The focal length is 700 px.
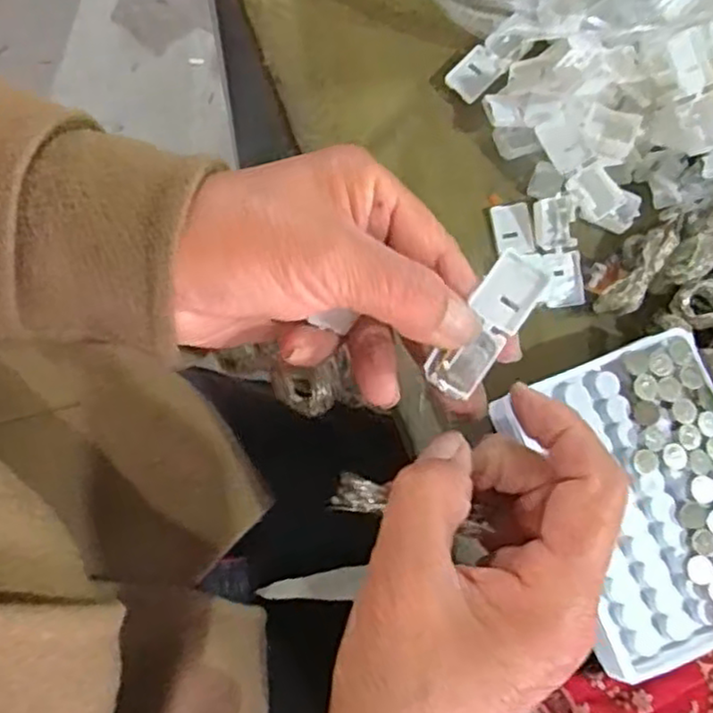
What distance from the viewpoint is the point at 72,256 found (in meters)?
0.216

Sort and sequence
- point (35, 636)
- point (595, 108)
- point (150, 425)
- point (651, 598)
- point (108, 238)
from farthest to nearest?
1. point (150, 425)
2. point (595, 108)
3. point (651, 598)
4. point (108, 238)
5. point (35, 636)

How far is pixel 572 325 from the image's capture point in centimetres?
35.1

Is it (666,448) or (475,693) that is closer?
(475,693)

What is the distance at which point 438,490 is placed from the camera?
0.217 metres

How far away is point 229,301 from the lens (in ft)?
0.732

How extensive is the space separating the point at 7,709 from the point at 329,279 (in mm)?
146

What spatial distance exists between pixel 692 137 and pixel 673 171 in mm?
28

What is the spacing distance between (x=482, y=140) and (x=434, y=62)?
0.165 ft

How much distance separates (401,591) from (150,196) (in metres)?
0.139

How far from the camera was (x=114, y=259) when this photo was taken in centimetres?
21.4

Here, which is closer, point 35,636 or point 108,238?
point 35,636

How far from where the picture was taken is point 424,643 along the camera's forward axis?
20.0 cm

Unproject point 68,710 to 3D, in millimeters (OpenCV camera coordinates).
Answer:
(-81, 100, 197)

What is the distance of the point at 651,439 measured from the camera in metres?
0.304

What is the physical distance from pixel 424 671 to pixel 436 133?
26.6cm

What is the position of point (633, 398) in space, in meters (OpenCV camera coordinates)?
(0.122, 0.018, 0.310)

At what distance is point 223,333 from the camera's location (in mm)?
249

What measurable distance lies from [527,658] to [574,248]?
0.213 metres

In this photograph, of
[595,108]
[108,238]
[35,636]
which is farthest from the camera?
[595,108]

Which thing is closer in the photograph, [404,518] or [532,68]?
[404,518]

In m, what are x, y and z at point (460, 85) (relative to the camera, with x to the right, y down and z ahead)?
(0.054, -0.141, 0.365)

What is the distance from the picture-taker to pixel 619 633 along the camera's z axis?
0.297 m
